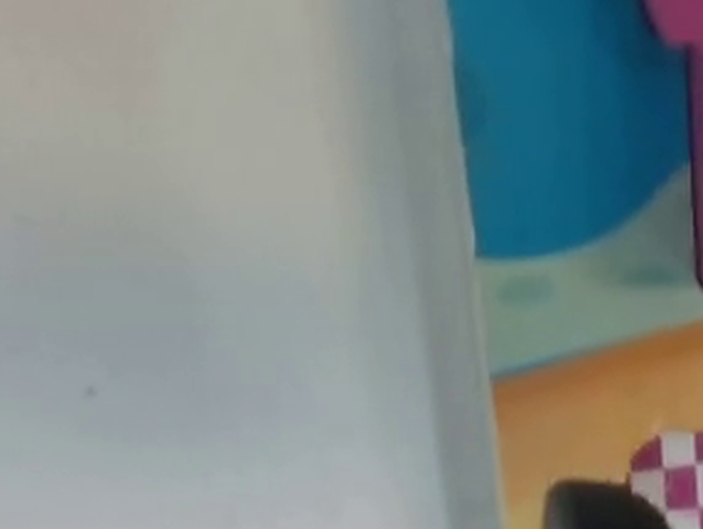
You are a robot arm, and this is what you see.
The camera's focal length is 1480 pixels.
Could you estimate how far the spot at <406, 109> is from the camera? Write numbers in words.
fourteen centimetres
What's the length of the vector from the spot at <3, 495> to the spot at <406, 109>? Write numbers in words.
six centimetres
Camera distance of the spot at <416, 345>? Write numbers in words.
fifteen centimetres
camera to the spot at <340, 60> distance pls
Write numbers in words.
fourteen centimetres
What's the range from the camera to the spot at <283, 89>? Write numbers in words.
fourteen centimetres
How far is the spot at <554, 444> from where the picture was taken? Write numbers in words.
fifteen centimetres
